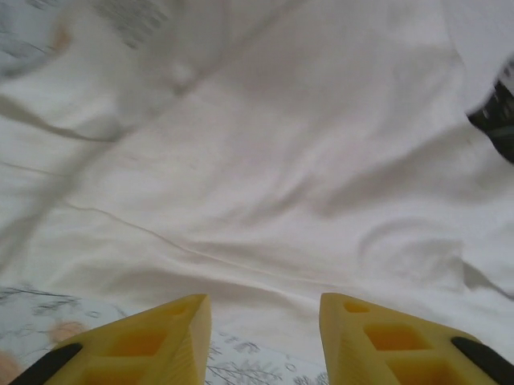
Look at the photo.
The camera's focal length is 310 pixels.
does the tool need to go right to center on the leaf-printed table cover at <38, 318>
No.
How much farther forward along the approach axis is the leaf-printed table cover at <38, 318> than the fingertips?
Roughly 2.5 in.
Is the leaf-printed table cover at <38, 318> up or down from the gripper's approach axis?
Down.
